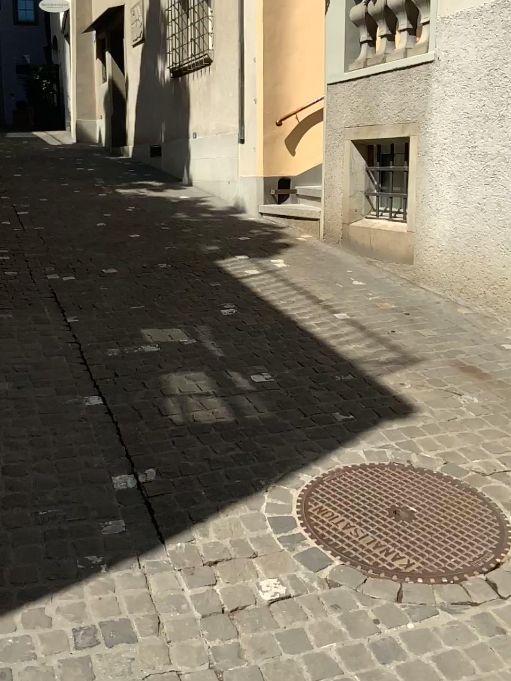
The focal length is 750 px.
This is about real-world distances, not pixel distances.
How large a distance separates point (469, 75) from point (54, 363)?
3.18 m

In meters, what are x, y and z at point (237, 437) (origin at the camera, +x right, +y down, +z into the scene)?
(-0.08, 0.41, 3.23)

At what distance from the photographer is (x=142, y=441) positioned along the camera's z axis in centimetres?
318

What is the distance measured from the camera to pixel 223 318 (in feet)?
15.6

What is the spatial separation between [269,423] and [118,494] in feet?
2.74

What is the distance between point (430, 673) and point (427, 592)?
332 mm

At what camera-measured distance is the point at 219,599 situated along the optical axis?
7.37ft

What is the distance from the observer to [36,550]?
240cm

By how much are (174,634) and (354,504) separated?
90 cm

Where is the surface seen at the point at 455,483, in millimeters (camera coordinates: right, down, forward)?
(758, 540, 2922)

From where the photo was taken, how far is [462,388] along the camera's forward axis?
3.77 metres

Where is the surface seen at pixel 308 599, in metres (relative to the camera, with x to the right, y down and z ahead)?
(0.15, 0.76, 2.26)

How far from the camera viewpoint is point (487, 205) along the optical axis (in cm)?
476

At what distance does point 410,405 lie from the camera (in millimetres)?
3579

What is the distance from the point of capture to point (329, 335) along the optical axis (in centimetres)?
449

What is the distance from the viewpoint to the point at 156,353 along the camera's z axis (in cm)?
415
